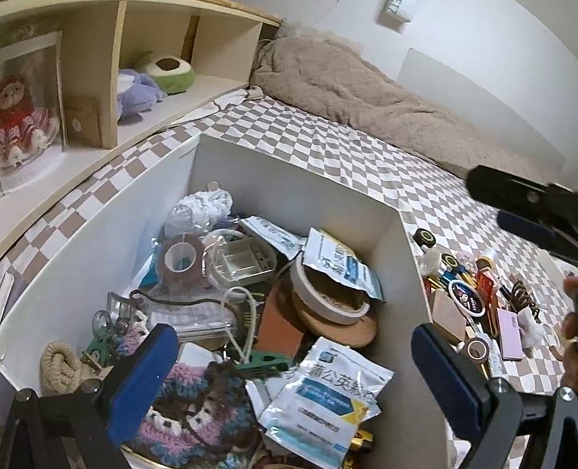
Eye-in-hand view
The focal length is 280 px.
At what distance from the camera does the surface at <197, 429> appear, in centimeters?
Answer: around 14.5 cm
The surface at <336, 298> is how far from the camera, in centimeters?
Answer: around 27.4 cm
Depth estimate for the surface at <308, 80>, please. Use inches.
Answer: around 34.5 in
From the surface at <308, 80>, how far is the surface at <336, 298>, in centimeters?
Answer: around 85.7 cm
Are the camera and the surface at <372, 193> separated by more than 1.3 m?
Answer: no
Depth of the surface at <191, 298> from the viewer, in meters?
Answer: around 0.214 m
